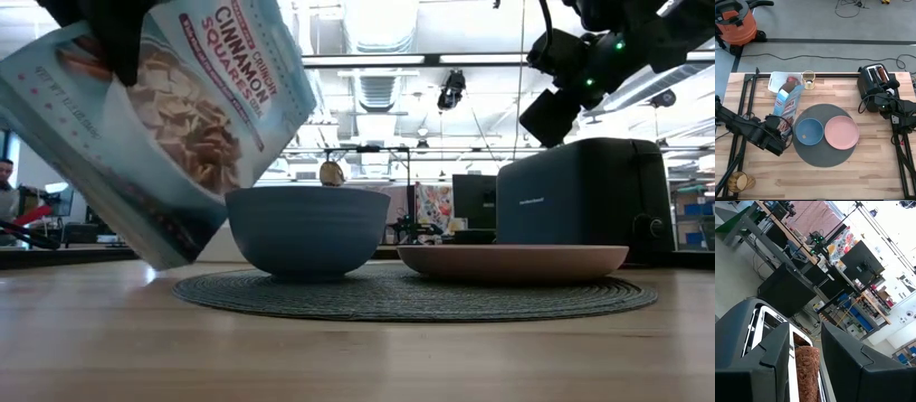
Q: Teleop check — nudging the hand 1 in forward, would it still be short of the toast slice at (803, 368)?
A: yep
